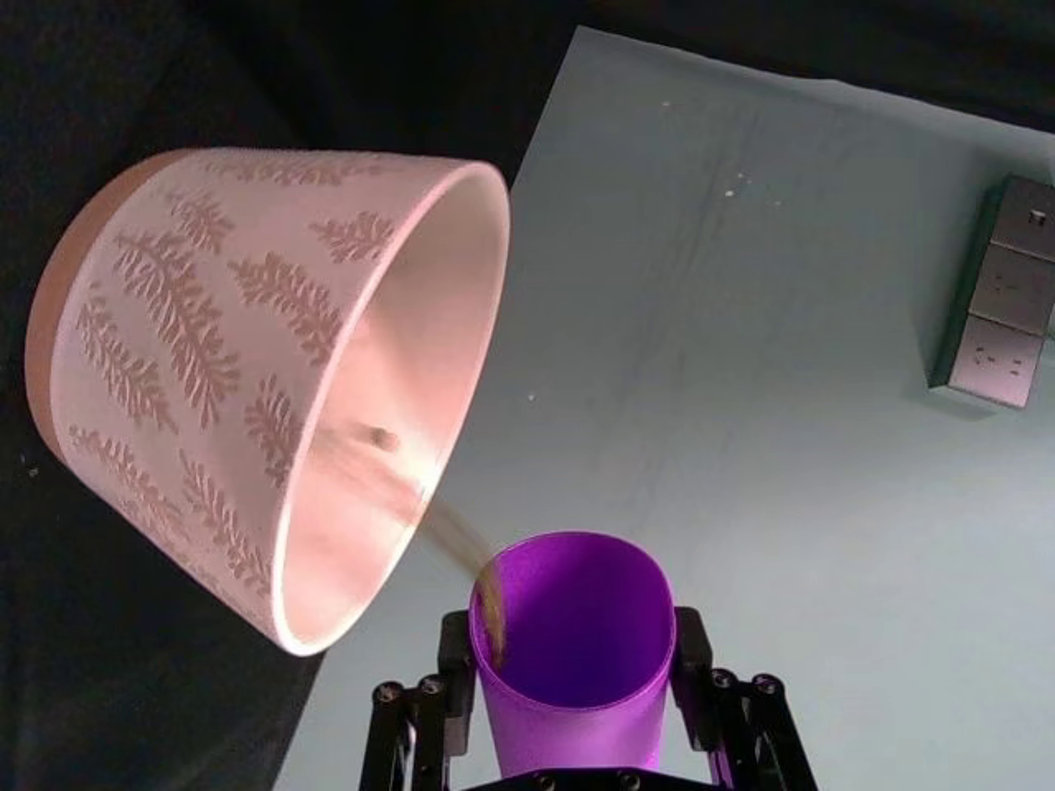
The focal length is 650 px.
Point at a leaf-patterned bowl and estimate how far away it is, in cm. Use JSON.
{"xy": [266, 365], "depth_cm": 11.5}
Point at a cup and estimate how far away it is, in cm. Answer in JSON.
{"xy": [576, 661], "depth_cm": 17.5}
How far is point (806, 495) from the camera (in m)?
0.735
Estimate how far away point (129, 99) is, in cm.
14.6
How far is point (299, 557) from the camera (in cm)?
19.1
